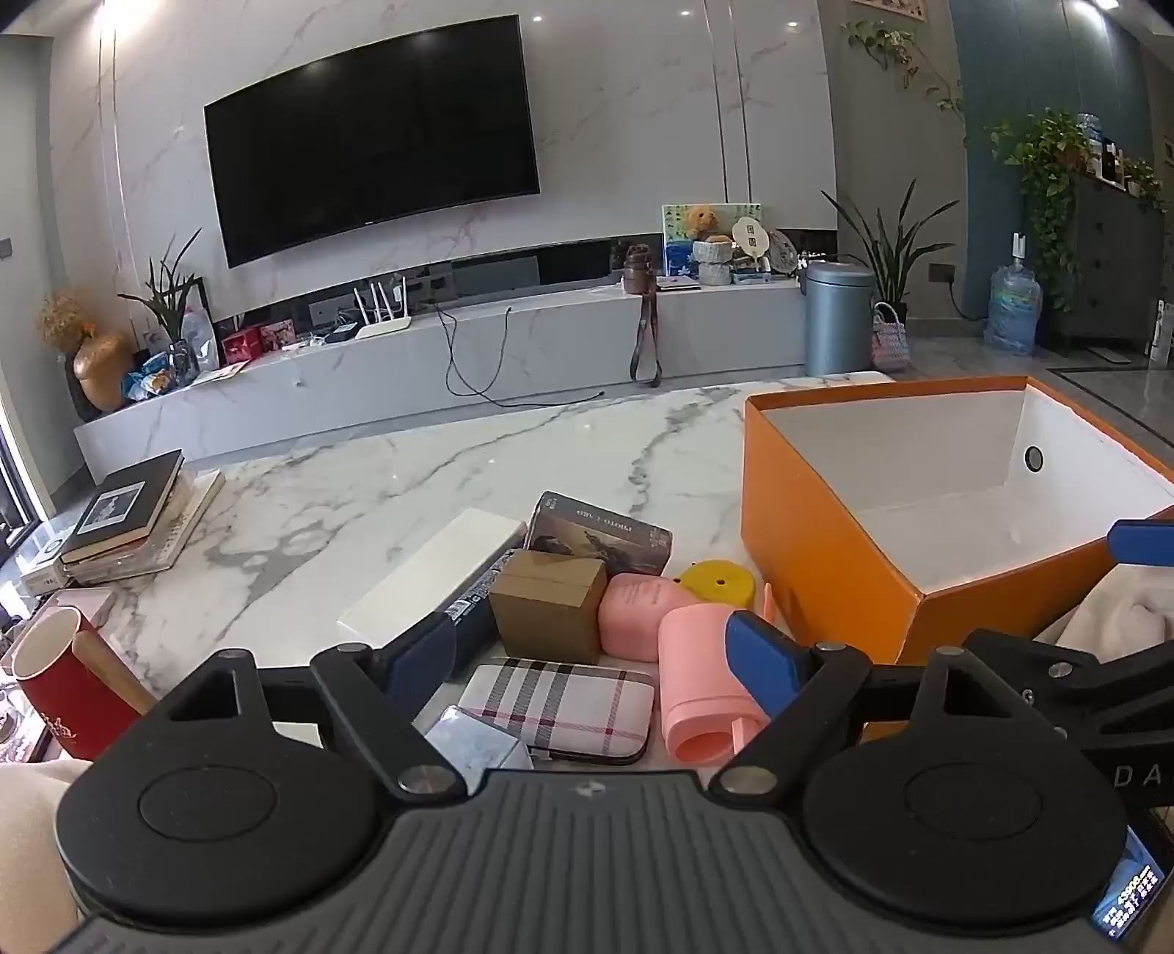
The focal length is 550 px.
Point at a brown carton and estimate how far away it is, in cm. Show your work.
Pixel: (544, 597)
Edges: (490, 601), (597, 611)
Span in the image = sqrt((597 - 490)^2 + (611 - 601)^2) = 107 px
Actual span: about 6.2 cm
Depth = focal length * actual span / span in the image = 550 * 6.2 / 107 = 31.9 cm
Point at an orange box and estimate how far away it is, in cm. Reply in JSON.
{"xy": [899, 521], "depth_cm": 40.0}
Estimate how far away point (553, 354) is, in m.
1.80
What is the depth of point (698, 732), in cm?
23.5
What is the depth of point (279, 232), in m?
1.60
